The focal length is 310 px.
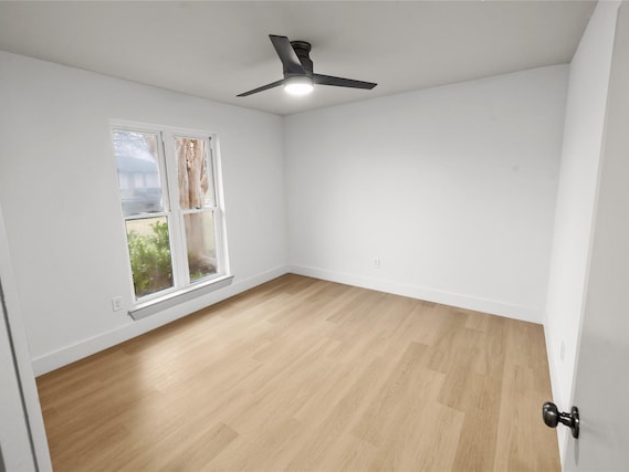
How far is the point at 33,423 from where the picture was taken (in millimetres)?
495

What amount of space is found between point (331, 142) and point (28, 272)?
3.34 m

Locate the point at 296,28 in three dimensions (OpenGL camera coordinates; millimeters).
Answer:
(-108, 1277, -1878)

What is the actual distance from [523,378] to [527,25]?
2397 mm

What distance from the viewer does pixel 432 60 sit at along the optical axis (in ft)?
8.04

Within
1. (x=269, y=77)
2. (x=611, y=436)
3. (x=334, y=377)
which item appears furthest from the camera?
(x=269, y=77)

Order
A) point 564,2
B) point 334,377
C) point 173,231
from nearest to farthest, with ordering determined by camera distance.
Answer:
point 564,2, point 334,377, point 173,231

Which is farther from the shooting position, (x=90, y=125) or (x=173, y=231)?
(x=173, y=231)

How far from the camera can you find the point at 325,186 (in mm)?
4257

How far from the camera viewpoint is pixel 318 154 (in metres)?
4.23

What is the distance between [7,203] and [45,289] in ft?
2.24

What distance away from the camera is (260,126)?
4.14 m

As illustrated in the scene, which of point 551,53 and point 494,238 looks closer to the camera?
point 551,53

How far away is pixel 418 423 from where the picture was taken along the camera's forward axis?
6.11 feet

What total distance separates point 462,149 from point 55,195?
3.68 m

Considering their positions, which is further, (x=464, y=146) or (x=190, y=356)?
(x=464, y=146)

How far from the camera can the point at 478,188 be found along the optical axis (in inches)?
124

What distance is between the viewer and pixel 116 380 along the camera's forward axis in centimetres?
233

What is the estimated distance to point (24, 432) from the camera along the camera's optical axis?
471 mm

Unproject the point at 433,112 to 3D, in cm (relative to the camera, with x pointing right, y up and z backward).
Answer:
(128, 133, -327)

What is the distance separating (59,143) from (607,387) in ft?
10.8

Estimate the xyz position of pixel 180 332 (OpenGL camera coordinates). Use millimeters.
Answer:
(-1324, -952, -3037)

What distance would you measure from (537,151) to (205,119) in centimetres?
337
